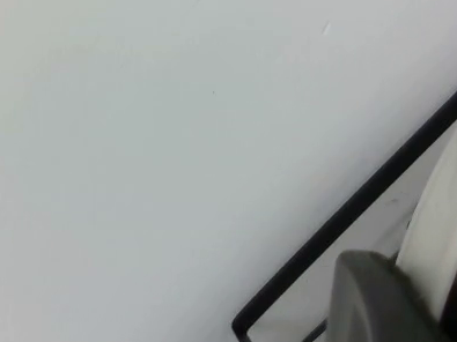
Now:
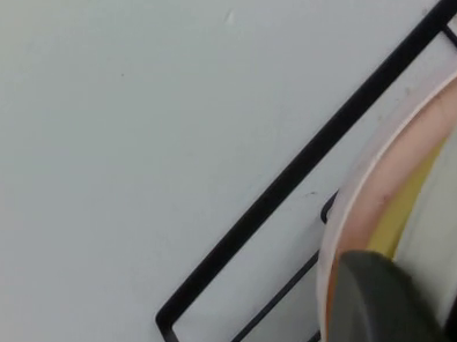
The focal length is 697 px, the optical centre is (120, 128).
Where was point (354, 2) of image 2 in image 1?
[455, 11]
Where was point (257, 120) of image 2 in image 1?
[345, 132]
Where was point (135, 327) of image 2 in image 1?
[210, 333]
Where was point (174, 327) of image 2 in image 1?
[248, 332]
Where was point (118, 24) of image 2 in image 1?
[211, 42]
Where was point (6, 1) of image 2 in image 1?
[98, 23]
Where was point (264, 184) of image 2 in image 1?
[347, 194]
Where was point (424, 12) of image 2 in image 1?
out of view
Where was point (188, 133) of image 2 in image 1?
[274, 147]
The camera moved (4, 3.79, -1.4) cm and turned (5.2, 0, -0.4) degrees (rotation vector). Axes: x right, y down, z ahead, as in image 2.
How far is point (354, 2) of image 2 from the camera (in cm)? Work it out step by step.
Match in image 1: (455, 11)
Lens distortion: small
With the camera's turn undone = (455, 11) rotated by (-5.2, 0, 0.4) degrees = (452, 78)
Shift in x = 452 - 354 = 98 px
Pixels from centre = 452 - 120 = 332 px
Depth = (focal length * move right - pixels from centre * move ahead) / shift = (697 * 4 - 332 * (-1.4)) / 98 = (2788 - (-464.8)) / 98 = 3252.8 / 98 = 33.2 cm
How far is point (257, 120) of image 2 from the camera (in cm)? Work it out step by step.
Match in image 1: (345, 132)
Lens distortion: small
With the camera's turn undone = (345, 132) rotated by (-5.2, 0, 0.4) degrees = (346, 197)
Shift in x = 346 - 257 = 89 px
Pixels from centre = 346 - 120 = 226 px
Depth = (focal length * move right - pixels from centre * move ahead) / shift = (697 * 4 - 226 * (-1.4)) / 89 = (2788 - (-316.4)) / 89 = 3104.4 / 89 = 34.9 cm
